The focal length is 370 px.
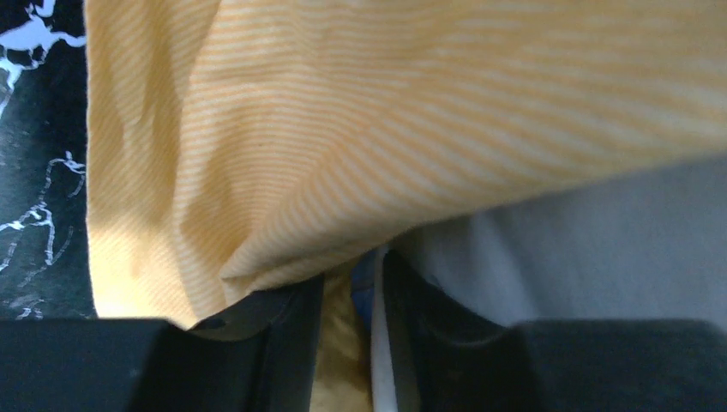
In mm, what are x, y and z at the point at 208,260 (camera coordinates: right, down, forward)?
(-53, 18, 132)

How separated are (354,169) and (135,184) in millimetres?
100

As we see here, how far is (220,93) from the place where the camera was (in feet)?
0.391

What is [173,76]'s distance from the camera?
0.124 meters

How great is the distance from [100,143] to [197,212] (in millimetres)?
43

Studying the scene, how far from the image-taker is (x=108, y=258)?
0.150 m

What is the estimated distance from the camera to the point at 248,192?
0.129 metres

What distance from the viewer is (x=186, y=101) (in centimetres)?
12.4

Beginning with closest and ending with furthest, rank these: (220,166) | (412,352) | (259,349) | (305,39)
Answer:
(259,349), (412,352), (305,39), (220,166)

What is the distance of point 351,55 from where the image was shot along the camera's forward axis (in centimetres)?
9.9

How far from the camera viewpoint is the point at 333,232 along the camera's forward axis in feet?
0.282

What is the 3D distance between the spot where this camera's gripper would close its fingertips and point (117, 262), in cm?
9.6

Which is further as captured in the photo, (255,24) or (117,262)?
(117,262)

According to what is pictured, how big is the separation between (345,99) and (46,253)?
19.2cm

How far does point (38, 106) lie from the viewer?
154 millimetres

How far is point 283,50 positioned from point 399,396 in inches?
4.19

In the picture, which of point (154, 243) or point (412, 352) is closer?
point (412, 352)

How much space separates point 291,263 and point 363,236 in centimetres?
2.6

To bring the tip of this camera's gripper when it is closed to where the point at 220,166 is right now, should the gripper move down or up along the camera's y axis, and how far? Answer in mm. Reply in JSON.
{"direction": "up", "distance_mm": 32}

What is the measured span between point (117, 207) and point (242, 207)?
0.051 m

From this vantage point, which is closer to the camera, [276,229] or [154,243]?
[276,229]

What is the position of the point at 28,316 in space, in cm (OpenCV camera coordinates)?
(-18.6, 6.0, 20.8)

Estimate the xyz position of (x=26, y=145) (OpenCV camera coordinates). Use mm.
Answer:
(-144, -28, 159)

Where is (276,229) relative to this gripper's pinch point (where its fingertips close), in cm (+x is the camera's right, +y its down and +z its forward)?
(-1.9, -1.3, -5.3)

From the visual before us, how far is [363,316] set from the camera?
144 mm

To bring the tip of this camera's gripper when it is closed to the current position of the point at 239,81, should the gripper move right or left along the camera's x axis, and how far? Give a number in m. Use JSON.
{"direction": "left", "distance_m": 0.035}

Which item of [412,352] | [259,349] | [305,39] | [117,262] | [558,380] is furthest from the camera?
[117,262]
